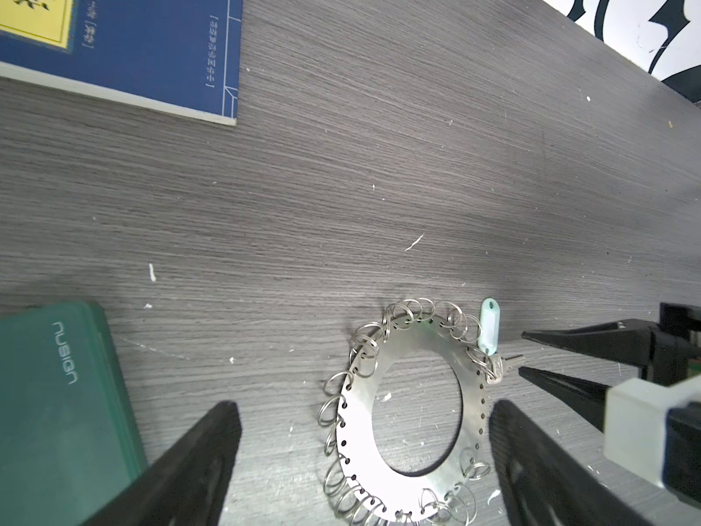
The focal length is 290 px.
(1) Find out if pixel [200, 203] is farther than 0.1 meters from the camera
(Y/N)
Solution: Y
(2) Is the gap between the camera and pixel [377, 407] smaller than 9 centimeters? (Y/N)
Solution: N
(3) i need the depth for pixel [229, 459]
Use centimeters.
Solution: Its depth is about 9.5 centimeters.
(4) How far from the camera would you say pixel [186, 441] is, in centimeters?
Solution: Close to 7.6 centimeters.
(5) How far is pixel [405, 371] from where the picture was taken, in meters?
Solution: Depth: 0.235 meters.
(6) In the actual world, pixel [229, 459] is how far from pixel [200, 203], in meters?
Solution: Somewhere around 0.145 meters.
